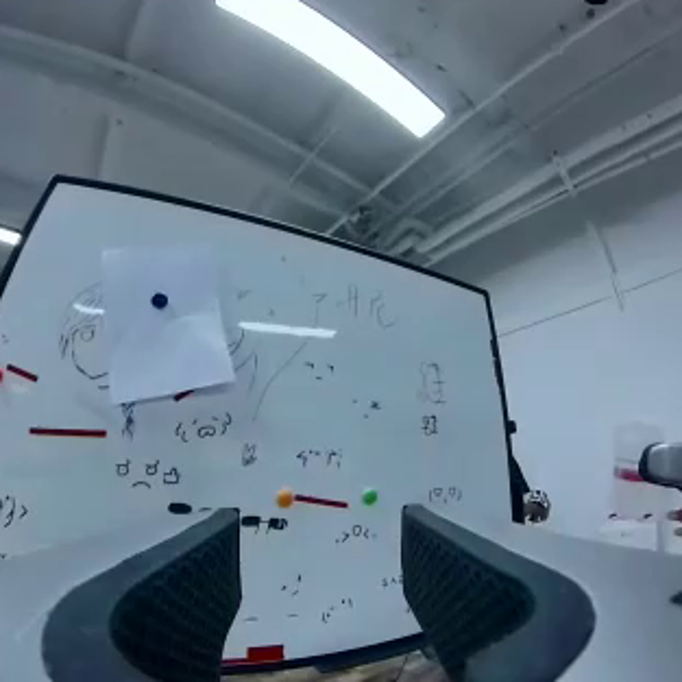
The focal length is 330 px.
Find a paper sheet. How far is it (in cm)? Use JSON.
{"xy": [164, 351], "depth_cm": 54.9}
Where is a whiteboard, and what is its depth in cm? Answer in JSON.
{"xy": [362, 395], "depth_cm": 67.5}
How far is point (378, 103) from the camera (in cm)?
139.7
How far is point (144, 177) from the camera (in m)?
2.557
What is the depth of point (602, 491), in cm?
154.0
